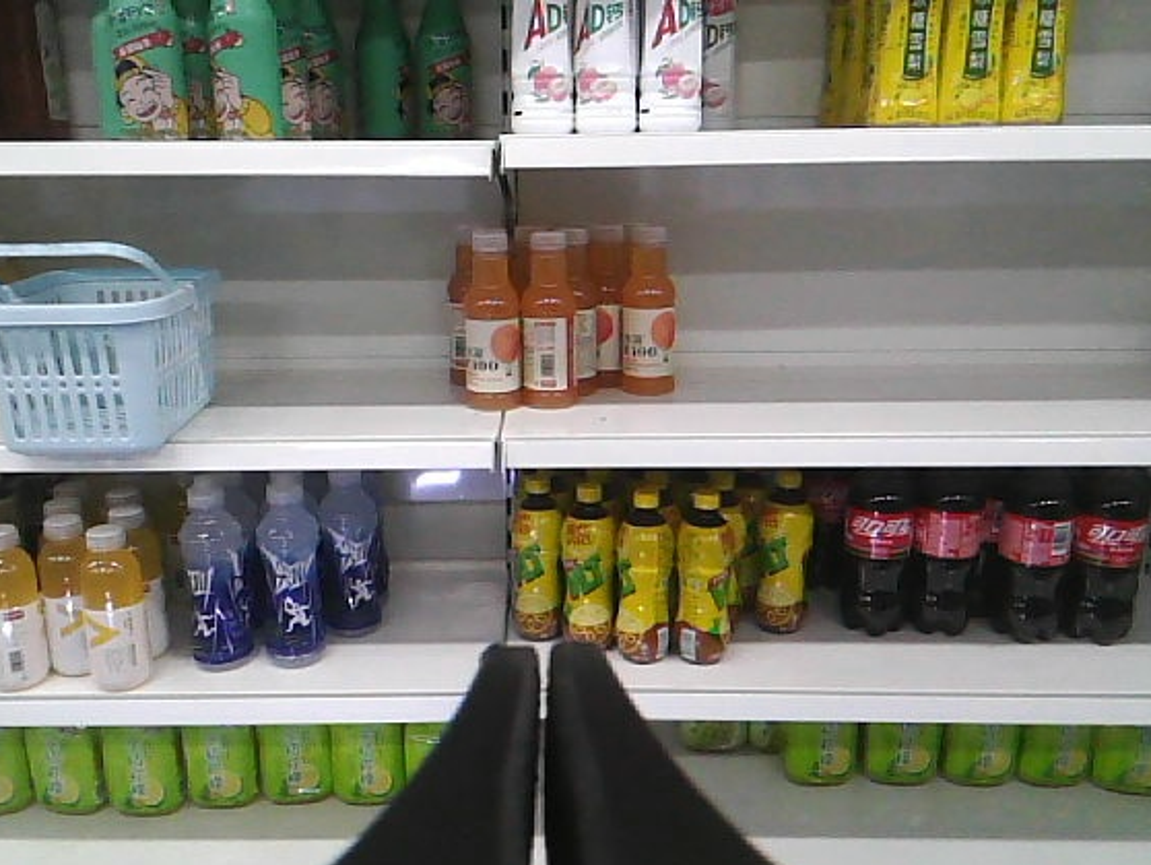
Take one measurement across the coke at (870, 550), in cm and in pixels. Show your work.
Real span ~ 7.1 cm
Endpoints: (847, 549), (909, 553)
Span in pixels = sqrt((909 - 847)**2 + (553 - 549)**2) = 62 px
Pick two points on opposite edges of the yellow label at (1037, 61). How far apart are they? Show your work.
Real span ~ 6.0 cm
Endpoints: (1006, 59), (1065, 63)
Span in pixels = sqrt((1065 - 1006)**2 + (63 - 59)**2) = 59 px
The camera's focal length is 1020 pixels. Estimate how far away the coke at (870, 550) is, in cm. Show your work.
Depth = focal length * real span / span in pixels = 1020 * 7.1 / 62 = 116.8 cm
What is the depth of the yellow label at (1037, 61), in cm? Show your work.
Depth = focal length * real span / span in pixels = 1020 * 6.0 / 59 = 103.7 cm
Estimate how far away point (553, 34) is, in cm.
101.3
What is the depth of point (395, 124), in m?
1.228
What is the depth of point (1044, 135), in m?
0.941
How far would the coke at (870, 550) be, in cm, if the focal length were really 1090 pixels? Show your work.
Depth = focal length * real span / span in pixels = 1090 * 7.1 / 62 = 124.8 cm
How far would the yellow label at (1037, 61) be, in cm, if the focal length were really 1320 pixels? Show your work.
Depth = focal length * real span / span in pixels = 1320 * 6.0 / 59 = 134.2 cm
